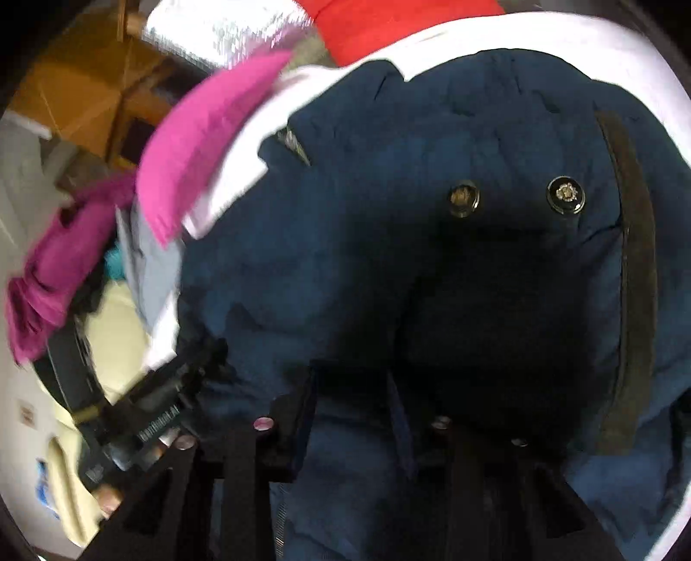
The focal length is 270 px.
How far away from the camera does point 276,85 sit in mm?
376

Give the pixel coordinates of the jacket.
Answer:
[388, 259]

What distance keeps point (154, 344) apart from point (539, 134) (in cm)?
76.9

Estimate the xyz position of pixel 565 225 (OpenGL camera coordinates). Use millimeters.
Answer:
(93, 33, -82)

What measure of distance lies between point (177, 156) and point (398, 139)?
39.3cm

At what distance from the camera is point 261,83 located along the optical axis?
305mm

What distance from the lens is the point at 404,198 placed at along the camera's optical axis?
0.459 feet

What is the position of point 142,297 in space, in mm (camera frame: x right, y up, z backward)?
(-543, 9, -546)

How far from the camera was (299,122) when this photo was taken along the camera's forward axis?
21.7 cm

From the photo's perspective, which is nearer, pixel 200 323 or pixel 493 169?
pixel 493 169

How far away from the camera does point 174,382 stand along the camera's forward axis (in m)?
0.15

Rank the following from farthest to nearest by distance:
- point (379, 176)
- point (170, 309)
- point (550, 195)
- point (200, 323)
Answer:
point (170, 309) → point (200, 323) → point (379, 176) → point (550, 195)

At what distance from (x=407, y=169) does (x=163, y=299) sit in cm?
63.4

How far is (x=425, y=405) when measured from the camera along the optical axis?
0.09 metres

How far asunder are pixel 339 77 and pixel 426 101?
32.4 cm

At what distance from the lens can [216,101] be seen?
0.991ft

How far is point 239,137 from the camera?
393 mm

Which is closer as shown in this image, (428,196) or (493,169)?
(493,169)
